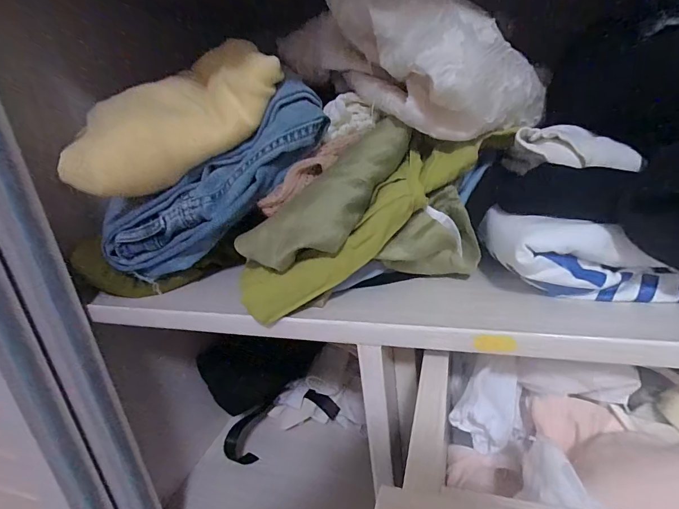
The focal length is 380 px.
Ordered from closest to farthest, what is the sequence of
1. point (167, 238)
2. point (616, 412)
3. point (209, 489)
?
point (616, 412)
point (167, 238)
point (209, 489)

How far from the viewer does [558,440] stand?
27.1cm

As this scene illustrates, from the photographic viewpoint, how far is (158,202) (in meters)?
0.345

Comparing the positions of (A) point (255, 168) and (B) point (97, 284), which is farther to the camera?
(B) point (97, 284)

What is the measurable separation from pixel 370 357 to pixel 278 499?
394 mm

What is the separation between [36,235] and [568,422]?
440mm

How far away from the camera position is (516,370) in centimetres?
31.6

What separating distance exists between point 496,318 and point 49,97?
1.515 feet

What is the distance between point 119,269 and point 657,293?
1.456 feet

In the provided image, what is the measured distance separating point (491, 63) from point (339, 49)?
0.470ft

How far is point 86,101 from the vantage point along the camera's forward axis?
41.6 cm

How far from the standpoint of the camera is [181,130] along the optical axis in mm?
312

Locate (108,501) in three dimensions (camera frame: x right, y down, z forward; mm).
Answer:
(-246, 263, 404)

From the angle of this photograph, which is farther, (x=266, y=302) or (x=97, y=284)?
(x=97, y=284)

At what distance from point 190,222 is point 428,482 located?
27.7 centimetres

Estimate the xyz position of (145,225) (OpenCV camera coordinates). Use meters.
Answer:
(-0.175, -0.026, 0.343)

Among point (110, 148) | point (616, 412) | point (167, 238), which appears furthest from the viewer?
point (167, 238)

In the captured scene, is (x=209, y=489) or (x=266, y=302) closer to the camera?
(x=266, y=302)

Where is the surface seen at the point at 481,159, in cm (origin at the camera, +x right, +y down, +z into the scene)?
(13.8, -9.2, 36.9)

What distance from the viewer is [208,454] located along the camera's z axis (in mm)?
595

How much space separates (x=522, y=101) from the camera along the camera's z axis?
12.22 inches

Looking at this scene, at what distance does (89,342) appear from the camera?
0.357 m

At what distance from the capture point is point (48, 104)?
14.32 inches
